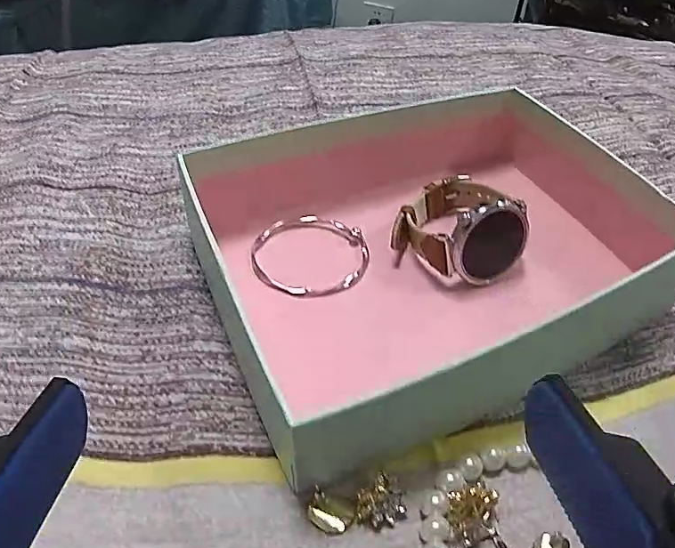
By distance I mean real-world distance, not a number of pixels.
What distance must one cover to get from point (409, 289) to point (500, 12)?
4.283 feet

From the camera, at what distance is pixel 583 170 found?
26.5 centimetres

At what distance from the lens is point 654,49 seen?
48.8 centimetres

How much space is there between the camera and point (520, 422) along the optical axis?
0.642 ft

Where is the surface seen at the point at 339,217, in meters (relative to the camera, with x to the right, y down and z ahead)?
(0.001, -0.029, 0.279)

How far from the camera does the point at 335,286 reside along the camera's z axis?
0.243 m

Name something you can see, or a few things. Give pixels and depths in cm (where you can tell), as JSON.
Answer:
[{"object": "pale green box", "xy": [394, 406], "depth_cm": 15.5}, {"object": "tan-strapped watch", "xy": [492, 244], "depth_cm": 23.6}, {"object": "silver bangle", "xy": [256, 261]}]

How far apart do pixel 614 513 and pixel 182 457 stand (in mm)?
143

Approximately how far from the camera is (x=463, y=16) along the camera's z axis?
1310 mm

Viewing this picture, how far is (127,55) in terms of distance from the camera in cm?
42.8

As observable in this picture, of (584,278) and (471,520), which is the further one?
(584,278)

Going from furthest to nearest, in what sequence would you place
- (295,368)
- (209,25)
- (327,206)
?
1. (209,25)
2. (327,206)
3. (295,368)

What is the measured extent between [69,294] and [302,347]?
0.105 metres

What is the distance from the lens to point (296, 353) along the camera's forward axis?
21.9cm

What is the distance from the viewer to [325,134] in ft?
0.856

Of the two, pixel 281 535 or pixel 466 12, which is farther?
pixel 466 12

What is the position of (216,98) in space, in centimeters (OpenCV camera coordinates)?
(-8.6, -12.5, 37.0)

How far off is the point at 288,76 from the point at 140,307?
23.7 cm
